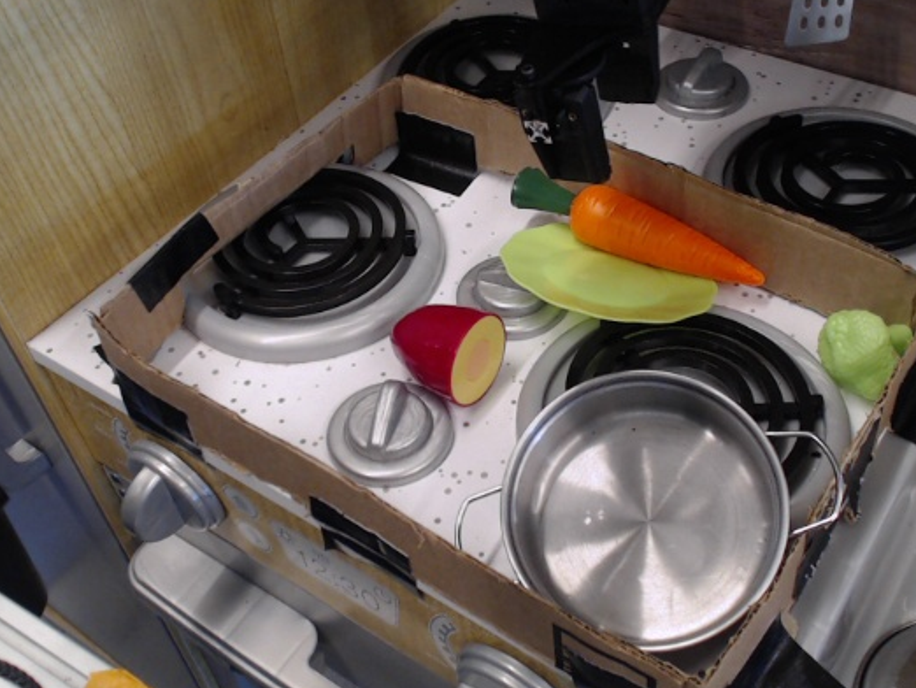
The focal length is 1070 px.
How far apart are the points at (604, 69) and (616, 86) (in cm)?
1.0
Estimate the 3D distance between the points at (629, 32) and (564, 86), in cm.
3.1
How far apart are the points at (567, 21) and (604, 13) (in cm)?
1.7
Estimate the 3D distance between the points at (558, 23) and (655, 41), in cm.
6.4
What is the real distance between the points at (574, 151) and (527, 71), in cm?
5.0
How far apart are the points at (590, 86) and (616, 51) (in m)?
0.061
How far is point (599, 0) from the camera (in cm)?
39.2
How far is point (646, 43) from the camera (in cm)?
44.8
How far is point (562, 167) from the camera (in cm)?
44.0
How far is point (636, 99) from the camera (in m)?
0.473
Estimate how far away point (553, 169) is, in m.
0.442
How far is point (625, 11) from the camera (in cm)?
39.0
